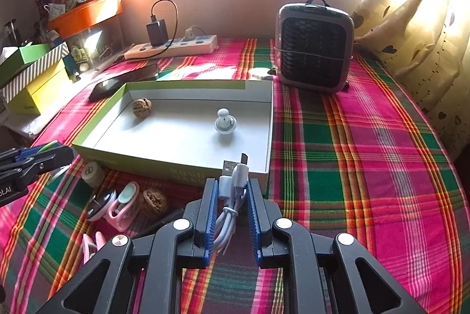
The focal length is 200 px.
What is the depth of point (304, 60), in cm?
26.6
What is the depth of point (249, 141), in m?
0.231
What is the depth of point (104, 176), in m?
0.209
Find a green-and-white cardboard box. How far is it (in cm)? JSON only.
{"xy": [177, 145], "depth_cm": 23.6}
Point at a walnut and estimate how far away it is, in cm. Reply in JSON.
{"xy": [142, 106], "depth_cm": 26.6}
